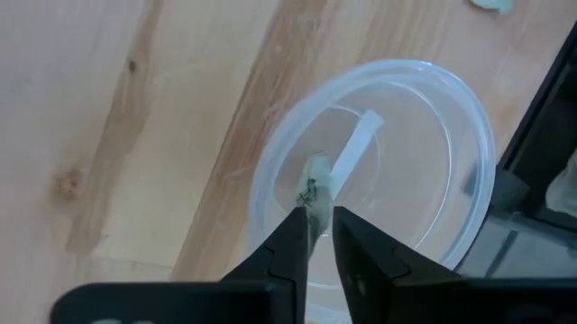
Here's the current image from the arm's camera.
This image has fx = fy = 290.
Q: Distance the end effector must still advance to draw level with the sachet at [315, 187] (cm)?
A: Around 1.0 cm forward.
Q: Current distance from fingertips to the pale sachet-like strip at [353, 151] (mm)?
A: Approximately 56 mm.
